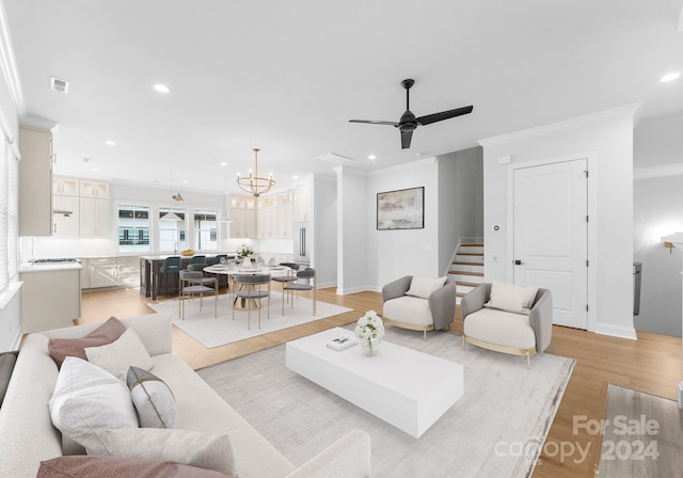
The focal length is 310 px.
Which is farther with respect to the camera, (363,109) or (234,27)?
(363,109)

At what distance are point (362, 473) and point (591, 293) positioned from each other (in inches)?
179

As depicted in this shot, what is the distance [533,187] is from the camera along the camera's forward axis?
4637mm

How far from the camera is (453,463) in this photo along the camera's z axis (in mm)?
1812

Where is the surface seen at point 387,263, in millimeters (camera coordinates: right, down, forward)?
(1091, 564, 7273)

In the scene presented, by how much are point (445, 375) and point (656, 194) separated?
206 inches

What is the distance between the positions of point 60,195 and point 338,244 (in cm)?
668

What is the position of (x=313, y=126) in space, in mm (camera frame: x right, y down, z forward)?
(-411, -1637, 4500)

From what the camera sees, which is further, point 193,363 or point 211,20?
point 193,363

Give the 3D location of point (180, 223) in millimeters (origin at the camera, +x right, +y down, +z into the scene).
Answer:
(-4831, -465, 9312)

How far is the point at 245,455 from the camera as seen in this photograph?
4.09 feet

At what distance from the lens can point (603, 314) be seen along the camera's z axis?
13.5 ft

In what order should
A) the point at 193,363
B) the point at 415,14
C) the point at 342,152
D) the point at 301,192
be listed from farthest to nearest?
the point at 301,192, the point at 342,152, the point at 193,363, the point at 415,14

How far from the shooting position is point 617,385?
2752 millimetres

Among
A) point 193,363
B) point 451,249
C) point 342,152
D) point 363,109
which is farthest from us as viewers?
point 451,249

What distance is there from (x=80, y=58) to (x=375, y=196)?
5.71 m

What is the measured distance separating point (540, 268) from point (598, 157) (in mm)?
1658

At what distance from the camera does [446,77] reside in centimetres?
316

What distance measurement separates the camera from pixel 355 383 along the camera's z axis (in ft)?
7.43

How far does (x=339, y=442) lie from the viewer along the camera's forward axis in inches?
40.1

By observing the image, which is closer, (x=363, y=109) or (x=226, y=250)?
(x=363, y=109)

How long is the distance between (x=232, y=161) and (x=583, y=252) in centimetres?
626

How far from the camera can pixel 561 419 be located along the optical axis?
7.36 feet
